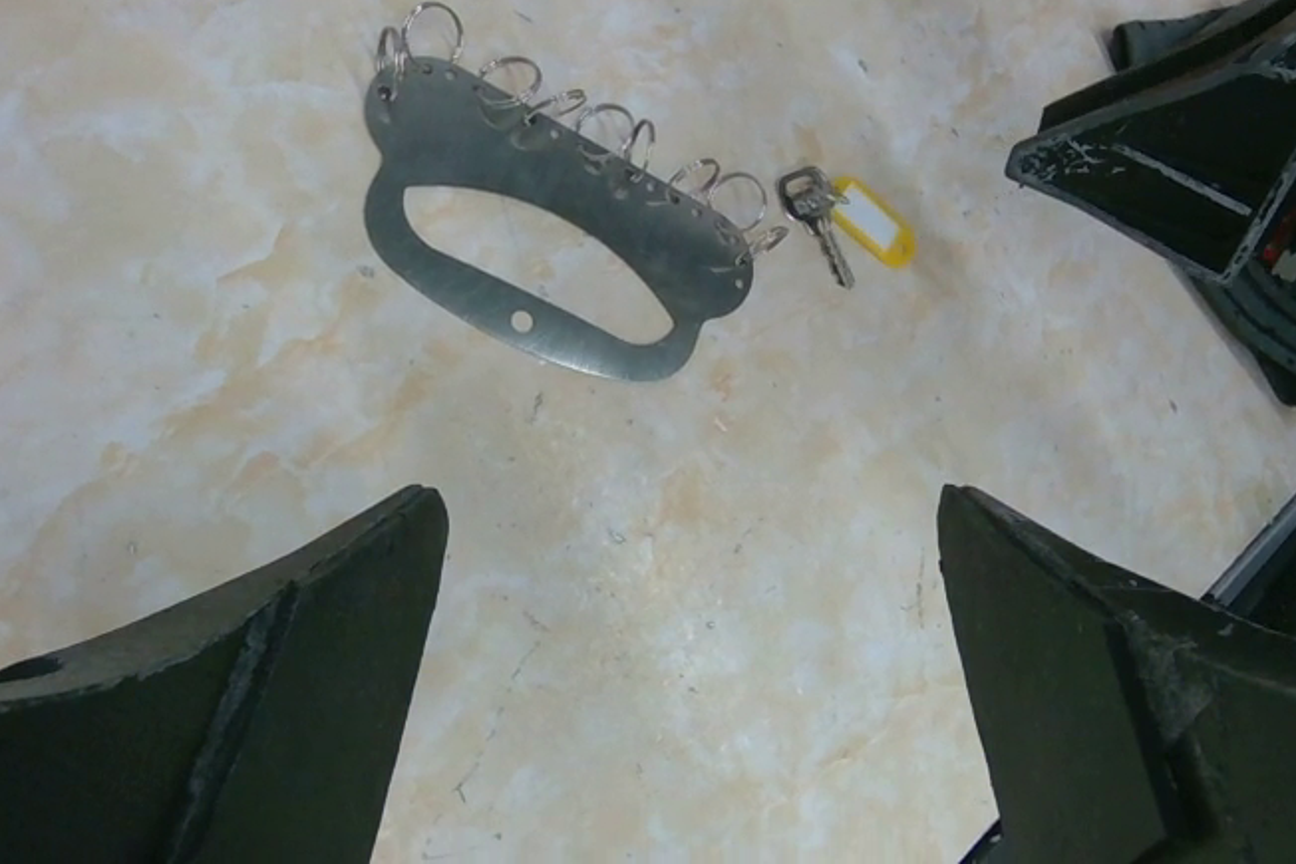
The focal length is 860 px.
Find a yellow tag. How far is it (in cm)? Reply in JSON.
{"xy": [865, 217], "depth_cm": 36.9}
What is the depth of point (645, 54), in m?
0.336
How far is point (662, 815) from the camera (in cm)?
28.1
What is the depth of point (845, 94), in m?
0.380
